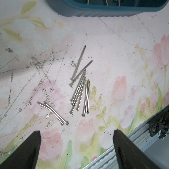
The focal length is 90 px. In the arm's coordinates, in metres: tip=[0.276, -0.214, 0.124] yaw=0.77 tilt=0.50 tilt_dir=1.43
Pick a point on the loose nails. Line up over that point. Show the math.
Loose nails: pixel (79, 90)
Going straight down, the gripper lands at: (55, 99)
Offset right in the image ~ 0.054 m
Offset up in the image ~ 0.013 m
Image right, in the arm's axes = (cos(yaw), sin(yaw)) = (cos(0.77), sin(0.77)) = (0.718, 0.696)
Image up, in the arm's axes = (-sin(yaw), cos(yaw)) = (-0.696, 0.718)
Move = offset right * image right + offset up * image up = 0.054 * (0.718, 0.696) + 0.013 * (-0.696, 0.718) = (0.030, 0.047) m
Goal = tip + move = (0.276, -0.214) + (0.030, 0.047) = (0.306, -0.167) m
Distance to move = sqrt(0.030**2 + 0.047**2) = 0.056 m
Lined up before moving (within 0.02 m)? 0.056 >= 0.02, so no
